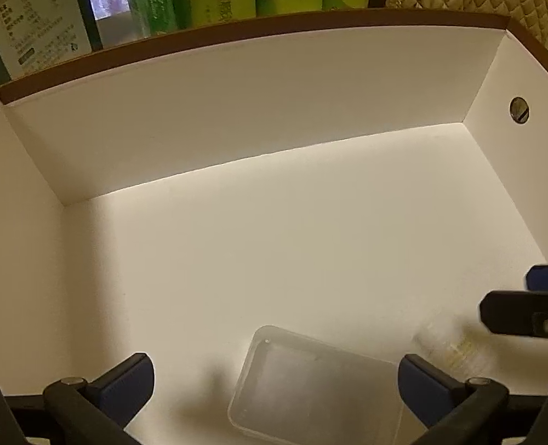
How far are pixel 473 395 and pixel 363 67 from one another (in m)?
0.221

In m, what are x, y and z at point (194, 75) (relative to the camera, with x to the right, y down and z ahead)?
(-0.045, -0.085, 0.222)

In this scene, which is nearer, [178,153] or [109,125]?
[109,125]

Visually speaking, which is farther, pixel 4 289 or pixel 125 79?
pixel 125 79

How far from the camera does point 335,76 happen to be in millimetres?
253

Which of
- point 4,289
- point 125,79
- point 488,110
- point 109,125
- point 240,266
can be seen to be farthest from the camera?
point 488,110

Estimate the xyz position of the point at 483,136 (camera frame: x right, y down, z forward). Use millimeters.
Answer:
(177, -77, 312)

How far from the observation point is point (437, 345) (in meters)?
0.232

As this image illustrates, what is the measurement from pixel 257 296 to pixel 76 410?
17.4cm

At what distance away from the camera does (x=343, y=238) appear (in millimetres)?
270

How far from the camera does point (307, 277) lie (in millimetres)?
255

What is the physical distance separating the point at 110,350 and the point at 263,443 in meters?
0.106

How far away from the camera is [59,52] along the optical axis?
31.3cm

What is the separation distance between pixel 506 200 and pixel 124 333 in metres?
0.299

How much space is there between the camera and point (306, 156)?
0.996 feet

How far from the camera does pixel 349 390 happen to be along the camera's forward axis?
21.8 cm

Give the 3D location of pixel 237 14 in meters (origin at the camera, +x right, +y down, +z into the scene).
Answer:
(-0.032, -0.181, 0.322)

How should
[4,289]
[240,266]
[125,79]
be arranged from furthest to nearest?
[240,266] → [125,79] → [4,289]

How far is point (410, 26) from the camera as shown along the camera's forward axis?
0.754 ft

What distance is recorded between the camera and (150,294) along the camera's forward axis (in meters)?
0.245

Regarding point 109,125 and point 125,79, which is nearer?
point 125,79

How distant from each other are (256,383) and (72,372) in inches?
4.29
